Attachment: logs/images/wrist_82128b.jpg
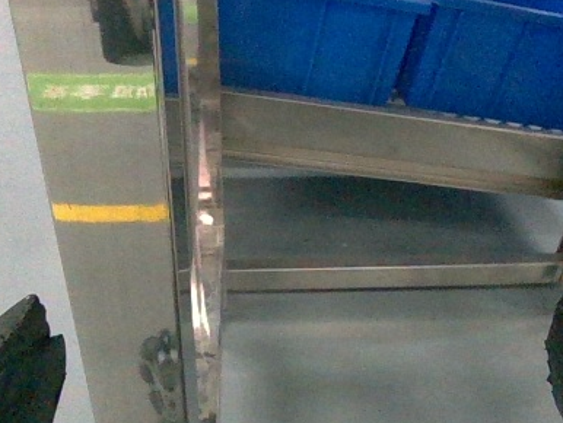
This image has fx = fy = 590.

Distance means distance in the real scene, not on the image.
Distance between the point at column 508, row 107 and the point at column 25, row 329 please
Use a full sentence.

The point at column 508, row 107 and the point at column 25, row 329 sit about 36.4 inches from each other.

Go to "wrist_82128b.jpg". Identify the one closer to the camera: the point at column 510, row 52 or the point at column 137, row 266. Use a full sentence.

Of the point at column 510, row 52 and the point at column 137, row 266, the one in front from the camera's view is the point at column 137, row 266.

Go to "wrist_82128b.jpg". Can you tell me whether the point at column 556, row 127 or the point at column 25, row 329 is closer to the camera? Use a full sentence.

Between the point at column 556, row 127 and the point at column 25, row 329, the one that comes first in depth is the point at column 25, row 329.

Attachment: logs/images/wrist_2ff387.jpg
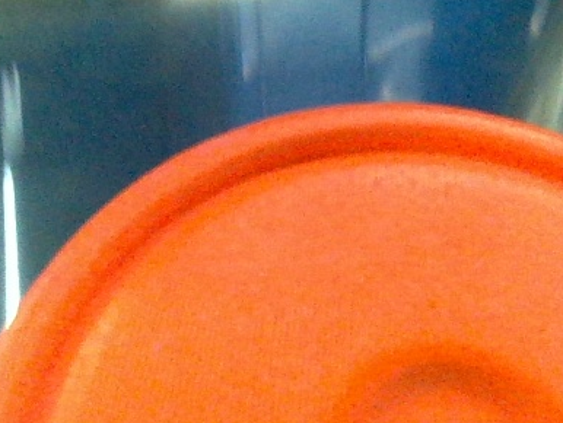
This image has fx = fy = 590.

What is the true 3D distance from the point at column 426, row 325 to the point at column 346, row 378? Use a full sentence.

The segment joining the point at column 426, row 325 and the point at column 346, row 378 has a length of 0.4 inches.

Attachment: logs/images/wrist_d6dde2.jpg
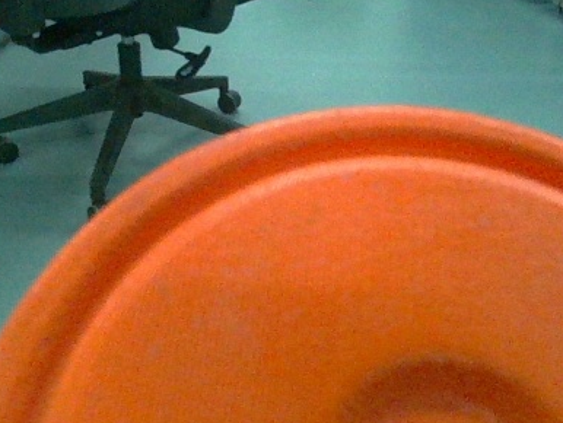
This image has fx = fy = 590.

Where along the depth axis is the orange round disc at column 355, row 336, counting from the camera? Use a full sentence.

Relative to the camera, the orange round disc at column 355, row 336 sits at a depth of 3.6 inches.

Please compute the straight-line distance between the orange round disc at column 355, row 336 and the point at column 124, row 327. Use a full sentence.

The actual distance between the orange round disc at column 355, row 336 and the point at column 124, row 327 is close to 1.4 inches.

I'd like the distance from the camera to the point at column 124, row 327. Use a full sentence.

From the look of it, the point at column 124, row 327 is 3.6 inches from the camera.

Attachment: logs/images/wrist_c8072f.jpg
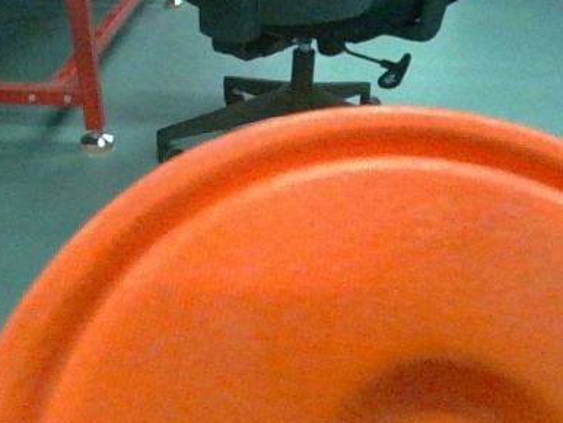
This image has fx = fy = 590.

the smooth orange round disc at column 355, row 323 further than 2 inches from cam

yes

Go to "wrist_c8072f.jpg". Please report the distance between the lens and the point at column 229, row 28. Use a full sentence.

The point at column 229, row 28 lies at roughly 39.7 inches from the camera.

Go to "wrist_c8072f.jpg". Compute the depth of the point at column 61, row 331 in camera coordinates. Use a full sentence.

From where the picture was taken, the point at column 61, row 331 is about 3.4 inches away.

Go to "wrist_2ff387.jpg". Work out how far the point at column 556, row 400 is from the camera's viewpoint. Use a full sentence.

Looking through the camera, the point at column 556, row 400 is about 2.7 inches away.

